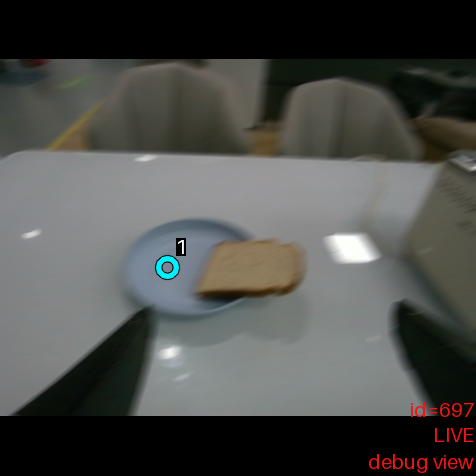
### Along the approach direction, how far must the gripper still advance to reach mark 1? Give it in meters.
It's 0.287 m.

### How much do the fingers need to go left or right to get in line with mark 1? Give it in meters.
Roughly 0.114 m to the left.

